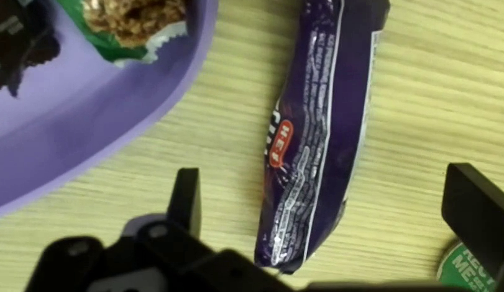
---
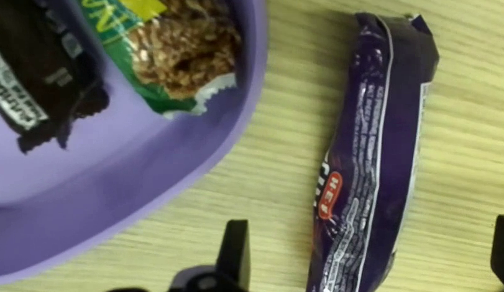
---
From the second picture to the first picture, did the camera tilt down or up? Down
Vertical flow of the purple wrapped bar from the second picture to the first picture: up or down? Up
